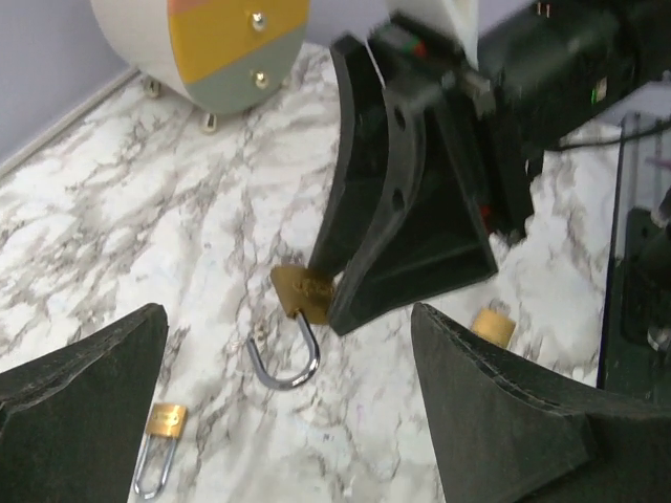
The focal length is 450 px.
What depth does the camera see point x=416, y=231 at? Around 19.1 cm.
camera to point x=129, y=408 distance pls Around 11.4 cm.
what is distance between point x=600, y=238 and point x=129, y=408 Roughly 57.6 cm.
What's the camera depth reading for point x=600, y=238? Estimated at 55.5 cm.
how far away is point x=416, y=231 from point x=88, y=61 Somewhere around 66.2 cm.
